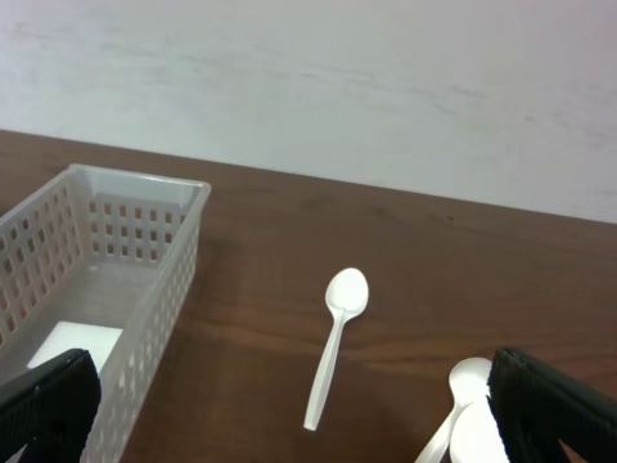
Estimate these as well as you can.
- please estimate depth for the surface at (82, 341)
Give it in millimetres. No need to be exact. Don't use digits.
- Two hundred ninety-six millimetres.
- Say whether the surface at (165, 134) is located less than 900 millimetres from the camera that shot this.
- Yes.
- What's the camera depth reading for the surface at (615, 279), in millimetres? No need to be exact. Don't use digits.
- Four hundred ninety-seven millimetres.
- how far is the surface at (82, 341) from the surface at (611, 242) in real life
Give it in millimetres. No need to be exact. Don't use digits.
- Six hundred forty-seven millimetres.
